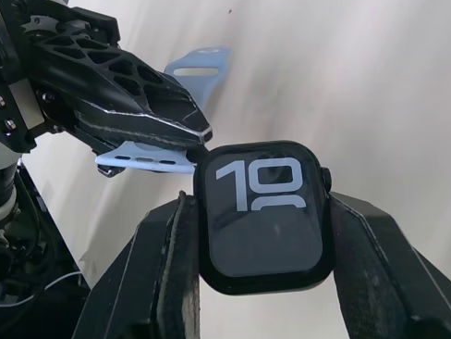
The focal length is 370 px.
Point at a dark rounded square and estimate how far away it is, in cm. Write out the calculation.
Pixel: (260, 192)
Edges: (257, 144), (268, 291)
Size in the image = sqrt((268 - 257)^2 + (291 - 144)^2) = 147 px
Actual size: about 3.9 cm
Distance = focal length * actual size / size in the image = 370 * 3.9 / 147 = 9.8 cm
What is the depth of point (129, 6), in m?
0.386
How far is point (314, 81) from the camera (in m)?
0.192
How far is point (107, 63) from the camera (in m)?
0.109
